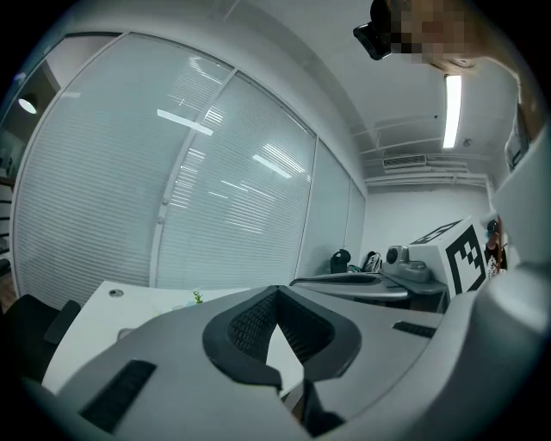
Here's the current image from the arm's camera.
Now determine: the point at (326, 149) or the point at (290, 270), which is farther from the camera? The point at (326, 149)
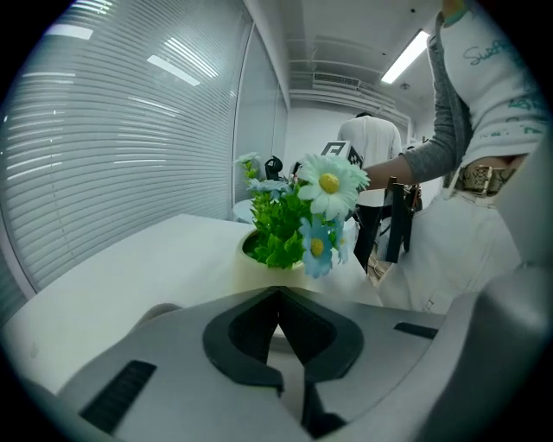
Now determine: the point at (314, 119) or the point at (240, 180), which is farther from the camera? The point at (314, 119)
